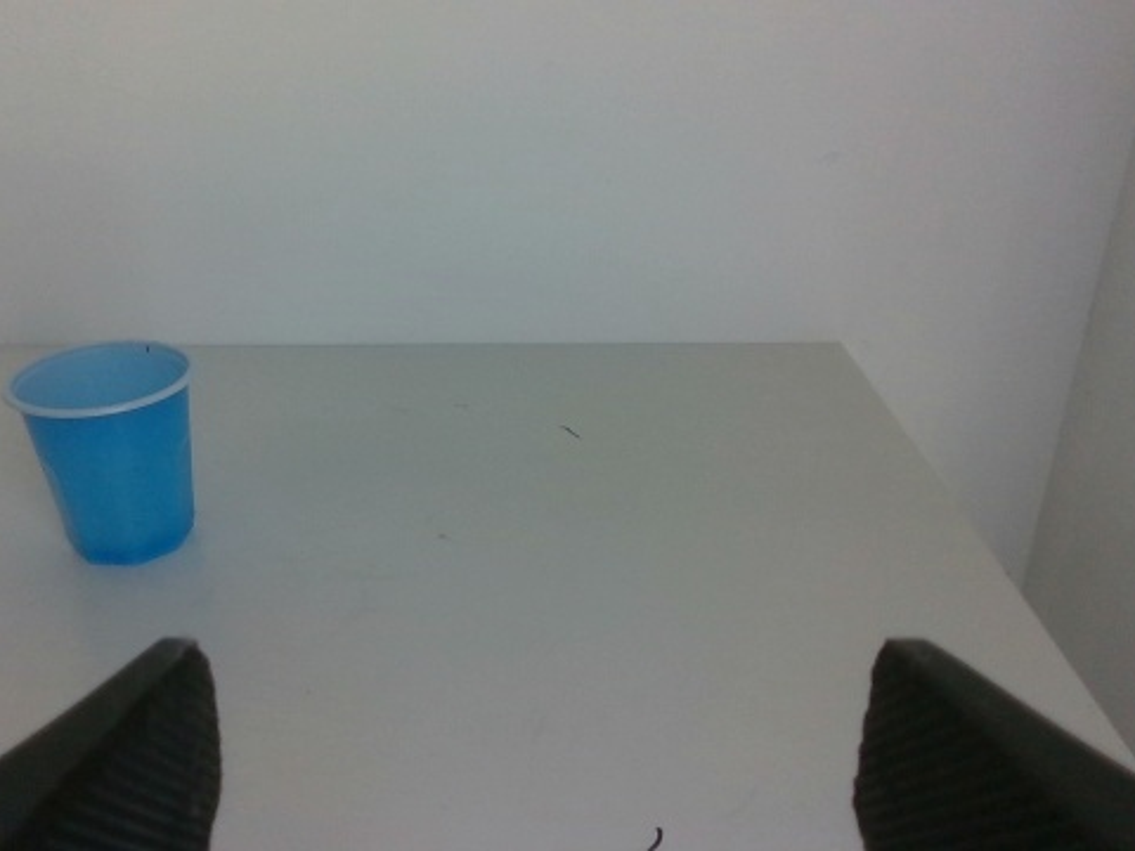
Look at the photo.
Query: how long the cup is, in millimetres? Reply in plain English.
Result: Probably 91 mm.
